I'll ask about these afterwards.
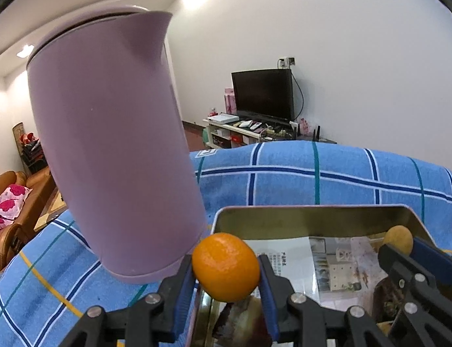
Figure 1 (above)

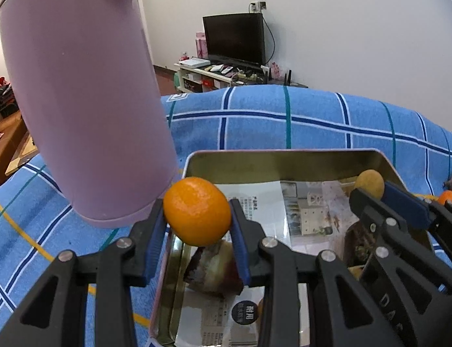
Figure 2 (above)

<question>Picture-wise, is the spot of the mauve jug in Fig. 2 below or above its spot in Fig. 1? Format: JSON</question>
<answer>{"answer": "above"}</answer>
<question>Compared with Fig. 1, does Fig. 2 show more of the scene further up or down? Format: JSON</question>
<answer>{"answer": "down"}</answer>
